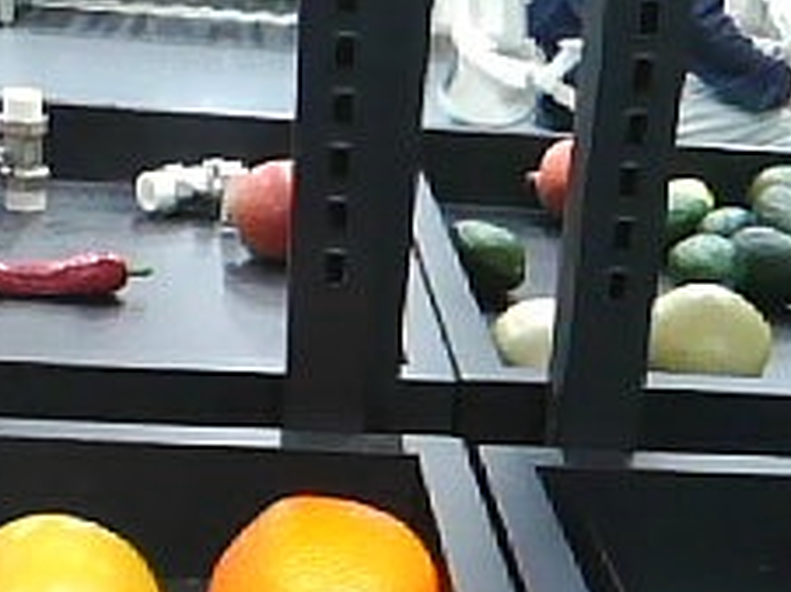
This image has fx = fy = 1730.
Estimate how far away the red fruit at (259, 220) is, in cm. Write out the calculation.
Actual size ~ 7.0 cm
Endpoints: (259, 166), (259, 257)
Apparent size = 257 - 166 = 91 px
Depth = focal length * actual size / apparent size = 1730 * 7.0 / 91 = 133.1 cm
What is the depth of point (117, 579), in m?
0.657
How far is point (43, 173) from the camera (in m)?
1.448
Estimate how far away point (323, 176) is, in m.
0.789
